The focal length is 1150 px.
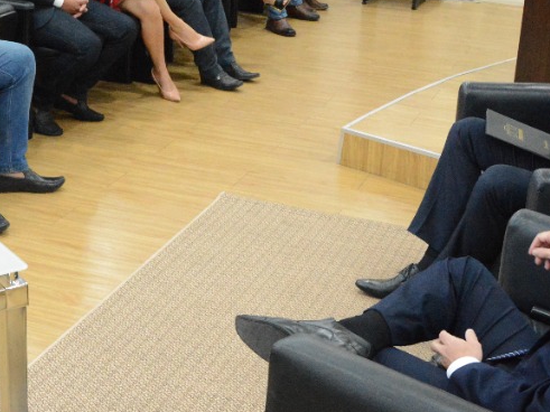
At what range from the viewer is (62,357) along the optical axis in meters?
3.34

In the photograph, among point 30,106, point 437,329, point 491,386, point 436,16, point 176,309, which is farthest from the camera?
point 436,16

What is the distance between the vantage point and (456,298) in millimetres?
2661

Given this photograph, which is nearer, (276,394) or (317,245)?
(276,394)

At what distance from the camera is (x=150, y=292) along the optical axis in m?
3.79

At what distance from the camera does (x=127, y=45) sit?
18.6ft

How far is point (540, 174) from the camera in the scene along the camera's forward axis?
3195 millimetres

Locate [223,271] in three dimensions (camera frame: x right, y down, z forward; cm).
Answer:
(-18, 22, 398)

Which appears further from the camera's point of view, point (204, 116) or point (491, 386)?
point (204, 116)

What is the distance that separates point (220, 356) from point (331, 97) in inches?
115

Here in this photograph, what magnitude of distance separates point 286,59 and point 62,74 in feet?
6.30

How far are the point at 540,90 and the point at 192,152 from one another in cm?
177

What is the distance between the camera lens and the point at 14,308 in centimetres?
215

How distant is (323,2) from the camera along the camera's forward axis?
8413mm

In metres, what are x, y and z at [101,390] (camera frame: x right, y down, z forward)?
(-0.48, 0.51, 3.19)

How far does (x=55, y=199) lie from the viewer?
178 inches

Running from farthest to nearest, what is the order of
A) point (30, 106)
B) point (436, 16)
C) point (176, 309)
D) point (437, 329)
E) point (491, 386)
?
point (436, 16) > point (30, 106) > point (176, 309) > point (437, 329) > point (491, 386)

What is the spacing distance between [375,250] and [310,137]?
1360mm

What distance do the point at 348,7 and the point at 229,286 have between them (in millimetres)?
4931

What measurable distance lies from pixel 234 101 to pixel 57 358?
114 inches

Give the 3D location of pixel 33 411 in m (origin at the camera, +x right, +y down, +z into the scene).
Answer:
(-0.65, 0.55, 3.06)

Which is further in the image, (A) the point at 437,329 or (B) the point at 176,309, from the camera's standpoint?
(B) the point at 176,309

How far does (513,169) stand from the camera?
134 inches
